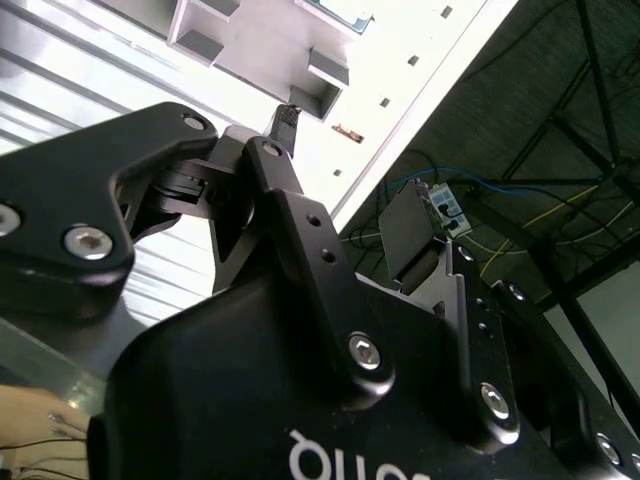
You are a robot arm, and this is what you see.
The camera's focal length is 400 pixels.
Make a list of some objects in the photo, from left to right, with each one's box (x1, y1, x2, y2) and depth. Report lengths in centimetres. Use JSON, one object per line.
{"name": "small brown object", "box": [332, 125, 364, 144], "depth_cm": 35.8}
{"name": "black metal frame", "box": [462, 0, 640, 435], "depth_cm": 118.1}

